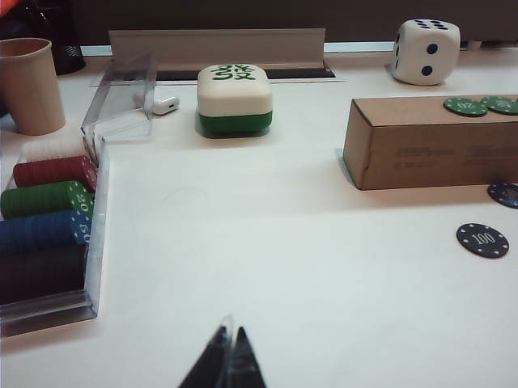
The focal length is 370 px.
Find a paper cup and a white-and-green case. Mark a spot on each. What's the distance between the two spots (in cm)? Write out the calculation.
Paper cup: pixel (31, 85), depth ≈ 40.4 cm
White-and-green case: pixel (235, 100), depth ≈ 40.8 cm
Offset across the image ≈ 22.3 cm
Depth offset = 40.8 − 40.4 = 0.4 cm
Total distance = √(offset across the image² + depth offset²) = √(22.3² + 0.4²) = 22.3 cm
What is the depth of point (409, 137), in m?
0.328
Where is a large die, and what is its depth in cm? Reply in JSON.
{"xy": [426, 50], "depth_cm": 55.0}
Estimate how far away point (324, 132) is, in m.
0.451
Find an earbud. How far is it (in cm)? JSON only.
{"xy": [166, 104], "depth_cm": 48.0}
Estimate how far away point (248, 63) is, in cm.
66.9
